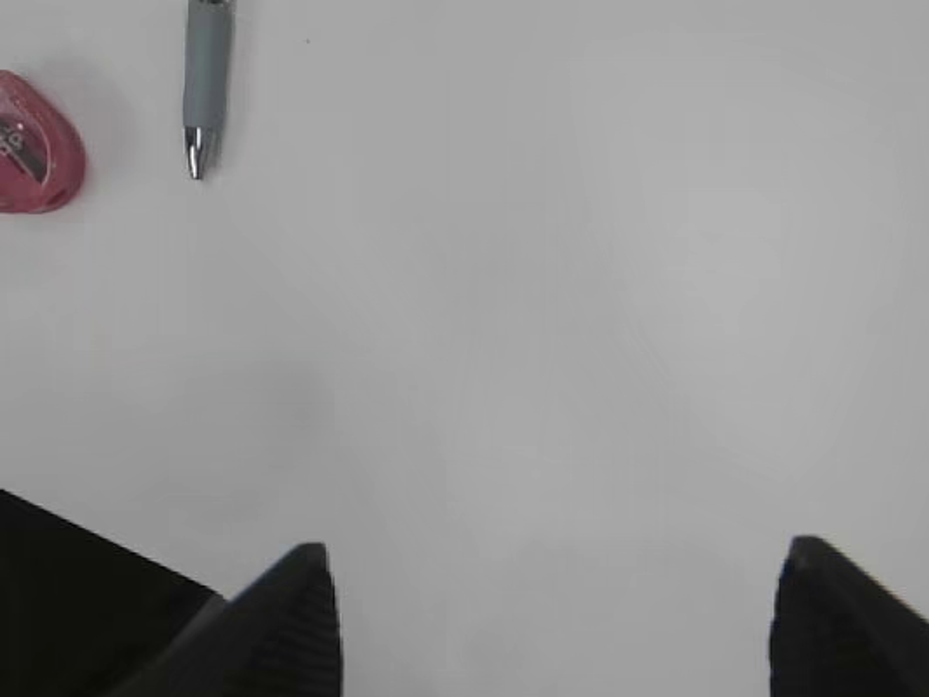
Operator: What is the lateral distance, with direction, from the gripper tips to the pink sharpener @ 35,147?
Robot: Left: 155mm
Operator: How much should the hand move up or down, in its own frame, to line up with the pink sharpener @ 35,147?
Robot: Up: 31mm
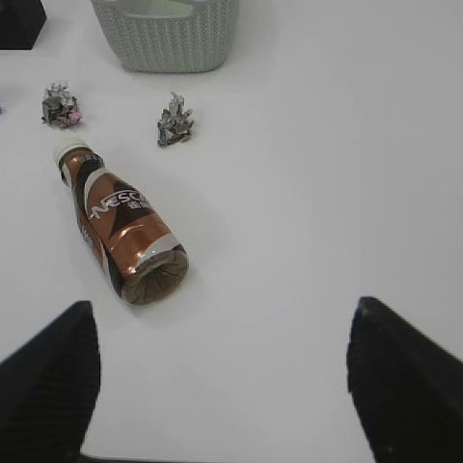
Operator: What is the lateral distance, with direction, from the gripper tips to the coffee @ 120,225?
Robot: Left: 69mm
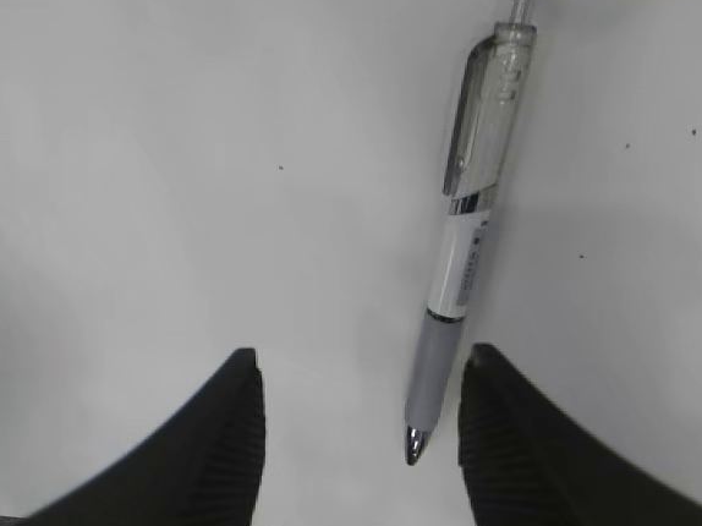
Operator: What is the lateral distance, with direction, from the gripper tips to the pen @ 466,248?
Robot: Right: 32mm
